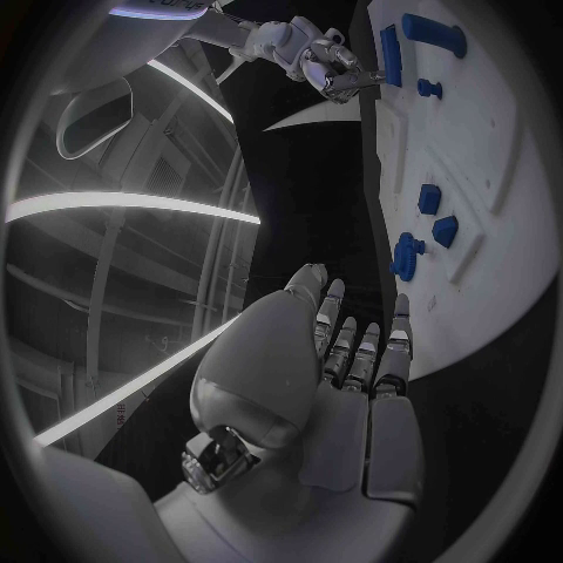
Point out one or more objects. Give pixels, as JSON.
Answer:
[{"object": "blocks", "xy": [388, 53]}]

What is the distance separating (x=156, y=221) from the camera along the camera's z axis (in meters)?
1.674

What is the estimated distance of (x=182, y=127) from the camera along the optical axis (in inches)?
69.88
